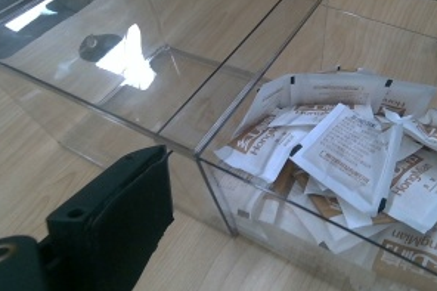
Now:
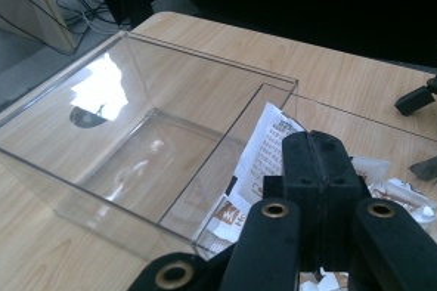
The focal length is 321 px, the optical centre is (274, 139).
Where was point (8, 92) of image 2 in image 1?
hidden
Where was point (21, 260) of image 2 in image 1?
[24, 190]
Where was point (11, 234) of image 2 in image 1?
[15, 164]
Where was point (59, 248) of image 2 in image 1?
[63, 180]
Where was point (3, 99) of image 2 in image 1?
hidden
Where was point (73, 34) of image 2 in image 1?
out of view
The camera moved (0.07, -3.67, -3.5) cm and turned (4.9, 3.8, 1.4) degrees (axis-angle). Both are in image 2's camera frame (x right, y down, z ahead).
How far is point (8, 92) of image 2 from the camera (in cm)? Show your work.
Match in image 1: hidden, so can't triangulate
Depth by eye ≈ 127.4 cm
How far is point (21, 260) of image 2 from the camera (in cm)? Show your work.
Match in image 1: (24, 190)
Lens distortion: small
Corrected for the turn = (24, 190) rotated by (-4.9, -3.8, -1.4) degrees = (-16, 229)
Shift in x = -16 - 21 = -37 px
Pixels from centre = -16 - 274 = -290 px
Depth = (focal length · move right - pixels from centre · move ahead) / shift = (321 · 0.07 - (-290) · (-3.5)) / (-37) = (22.47 - 1015) / (-37) = -992.53 / (-37) = 26.8 cm
